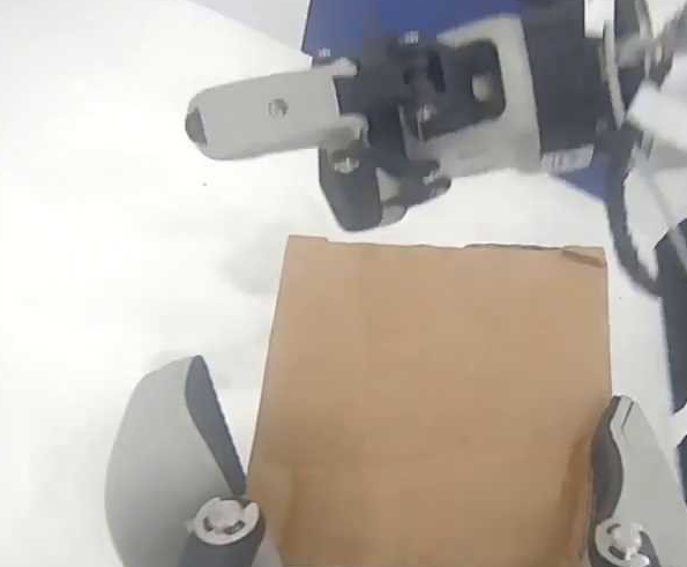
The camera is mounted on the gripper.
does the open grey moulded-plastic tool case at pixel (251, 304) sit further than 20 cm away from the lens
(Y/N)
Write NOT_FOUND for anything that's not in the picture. NOT_FOUND
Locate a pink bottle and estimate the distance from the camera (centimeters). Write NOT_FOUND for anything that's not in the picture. NOT_FOUND
What depth would a depth sensor at the camera report for the carton at pixel (433, 411) (centimeters)? Round it. Write NOT_FOUND for anything that's not in the picture. 12 cm
